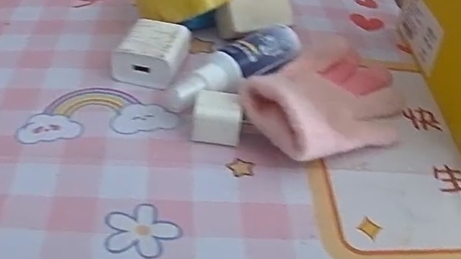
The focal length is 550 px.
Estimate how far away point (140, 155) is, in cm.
33.2
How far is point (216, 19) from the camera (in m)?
0.43
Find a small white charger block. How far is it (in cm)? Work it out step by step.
Location: (148, 59)
Edge pixels: (117, 47), (184, 60)
Size in pixels = sqrt((184 - 117)^2 + (60 - 47)^2) = 68 px
Physical size ≈ 4.8 cm
Distance = focal length * physical size / size in pixels = 550 * 4.8 / 68 = 38.8 cm
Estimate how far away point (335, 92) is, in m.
0.36
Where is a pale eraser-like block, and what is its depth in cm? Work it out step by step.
Location: (249, 13)
Edge pixels: (216, 22), (290, 4)
Size in pixels = sqrt((290 - 216)^2 + (22 - 4)^2) = 76 px
Physical size ≈ 6.1 cm
Distance = focal length * physical size / size in pixels = 550 * 6.1 / 76 = 44.1 cm
